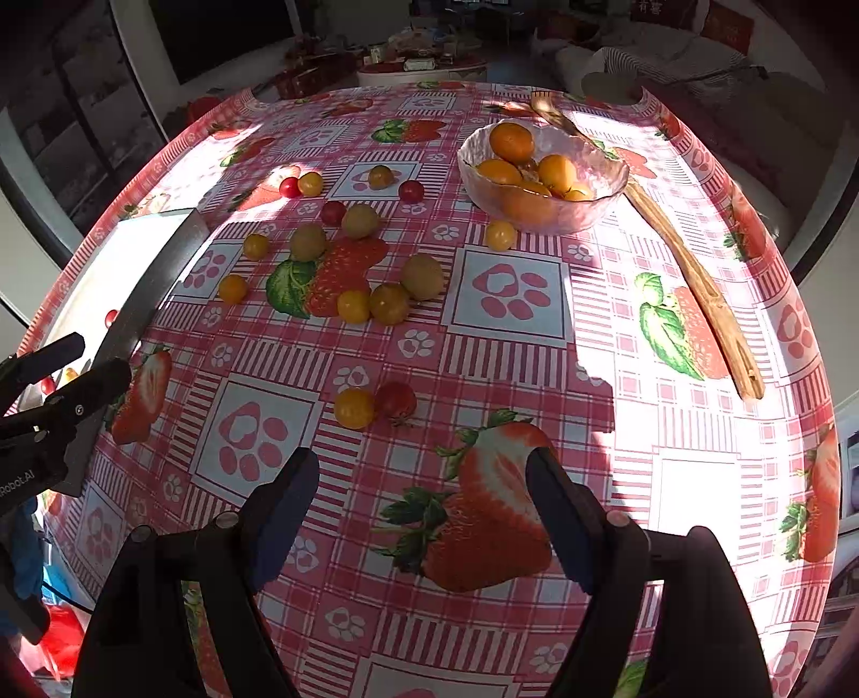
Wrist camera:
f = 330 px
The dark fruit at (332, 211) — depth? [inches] The depth is 8.8 in.
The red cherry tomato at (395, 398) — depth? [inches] The depth is 5.9 in.
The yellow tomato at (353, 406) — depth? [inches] The depth is 5.8 in.
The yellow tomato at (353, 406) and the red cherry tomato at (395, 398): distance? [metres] 0.019 m
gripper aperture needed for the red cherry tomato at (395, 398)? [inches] roughly 0.8 in
